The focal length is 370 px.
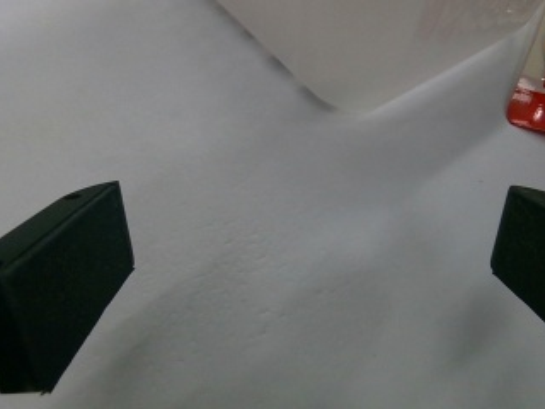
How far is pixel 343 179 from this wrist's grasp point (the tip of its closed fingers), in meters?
0.04

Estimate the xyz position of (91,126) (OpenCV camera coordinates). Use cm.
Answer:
(-7.6, -3.2, 15.7)

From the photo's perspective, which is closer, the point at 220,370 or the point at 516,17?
the point at 220,370

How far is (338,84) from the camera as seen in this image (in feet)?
0.48

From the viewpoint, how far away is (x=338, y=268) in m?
0.12

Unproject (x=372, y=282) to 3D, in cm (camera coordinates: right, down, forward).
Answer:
(3.3, 2.6, 12.1)

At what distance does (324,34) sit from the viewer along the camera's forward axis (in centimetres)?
12.9

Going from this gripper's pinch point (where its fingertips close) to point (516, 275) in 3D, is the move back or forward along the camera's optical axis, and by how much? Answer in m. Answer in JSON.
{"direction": "back", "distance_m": 0.033}

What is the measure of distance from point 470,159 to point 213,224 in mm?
105

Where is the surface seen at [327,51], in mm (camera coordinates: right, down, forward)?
(20, -56, 134)

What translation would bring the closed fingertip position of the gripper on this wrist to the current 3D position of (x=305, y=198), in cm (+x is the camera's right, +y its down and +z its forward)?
(-0.2, -0.4, 2.7)

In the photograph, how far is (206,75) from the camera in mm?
172

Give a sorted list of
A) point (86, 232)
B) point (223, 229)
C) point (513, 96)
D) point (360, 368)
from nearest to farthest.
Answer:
point (86, 232) < point (360, 368) < point (223, 229) < point (513, 96)

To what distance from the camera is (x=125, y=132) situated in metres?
0.15

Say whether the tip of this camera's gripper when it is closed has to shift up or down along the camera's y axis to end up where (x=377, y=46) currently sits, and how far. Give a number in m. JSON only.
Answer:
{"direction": "up", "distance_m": 0.058}

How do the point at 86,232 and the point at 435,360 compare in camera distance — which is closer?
the point at 86,232

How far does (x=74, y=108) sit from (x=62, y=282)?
0.12m

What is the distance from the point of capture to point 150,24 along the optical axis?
7.54 inches

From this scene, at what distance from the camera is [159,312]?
0.383 feet

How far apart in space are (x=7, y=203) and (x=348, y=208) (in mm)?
125

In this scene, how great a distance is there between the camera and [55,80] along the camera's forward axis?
17.2 centimetres

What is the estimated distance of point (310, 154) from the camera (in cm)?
14.8

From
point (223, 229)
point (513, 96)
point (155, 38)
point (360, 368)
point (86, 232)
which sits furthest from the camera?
point (155, 38)

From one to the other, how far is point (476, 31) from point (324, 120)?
0.256 feet

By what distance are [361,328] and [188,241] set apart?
0.06 meters

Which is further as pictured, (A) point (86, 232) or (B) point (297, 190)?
(B) point (297, 190)
